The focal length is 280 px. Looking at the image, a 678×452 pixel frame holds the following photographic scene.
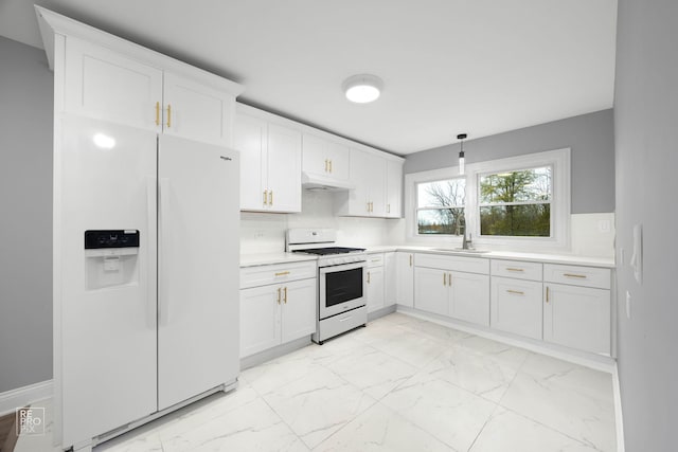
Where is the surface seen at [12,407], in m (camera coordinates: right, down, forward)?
(-2.30, 1.28, 1.97)

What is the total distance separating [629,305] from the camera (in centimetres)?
101

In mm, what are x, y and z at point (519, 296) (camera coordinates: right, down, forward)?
(1945, 764, 3006)

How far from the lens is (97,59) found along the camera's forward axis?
1.68 metres

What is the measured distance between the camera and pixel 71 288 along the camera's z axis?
153 centimetres

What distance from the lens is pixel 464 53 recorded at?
2.02 metres

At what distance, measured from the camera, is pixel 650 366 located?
0.60 meters

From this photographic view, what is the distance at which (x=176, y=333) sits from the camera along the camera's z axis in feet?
6.15

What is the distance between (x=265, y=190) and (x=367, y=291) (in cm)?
181

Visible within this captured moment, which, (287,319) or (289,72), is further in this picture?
(287,319)

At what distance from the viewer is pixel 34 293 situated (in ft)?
6.74

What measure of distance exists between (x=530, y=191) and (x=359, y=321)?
8.80 ft

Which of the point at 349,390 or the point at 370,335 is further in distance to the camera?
the point at 370,335

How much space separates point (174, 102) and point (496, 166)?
366 centimetres

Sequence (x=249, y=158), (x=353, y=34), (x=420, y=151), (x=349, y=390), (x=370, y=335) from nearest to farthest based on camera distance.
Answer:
(x=353, y=34) → (x=349, y=390) → (x=249, y=158) → (x=370, y=335) → (x=420, y=151)

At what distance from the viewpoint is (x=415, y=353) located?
9.24 feet

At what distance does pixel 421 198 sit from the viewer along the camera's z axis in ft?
15.1

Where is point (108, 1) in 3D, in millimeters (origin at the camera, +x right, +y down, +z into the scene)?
(-1299, -1266, 1573)

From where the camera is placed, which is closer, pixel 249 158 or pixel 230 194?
pixel 230 194

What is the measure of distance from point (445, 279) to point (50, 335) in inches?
151

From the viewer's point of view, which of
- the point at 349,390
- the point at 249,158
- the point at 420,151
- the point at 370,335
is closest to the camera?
the point at 349,390

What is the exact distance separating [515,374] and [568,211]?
6.39ft

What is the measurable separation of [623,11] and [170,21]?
2.40 m
